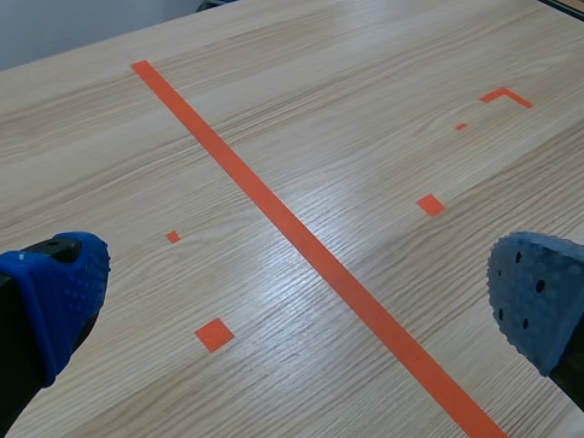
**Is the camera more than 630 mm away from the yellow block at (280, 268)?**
Not in frame.

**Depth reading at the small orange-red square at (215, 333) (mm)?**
Approximately 316 mm.

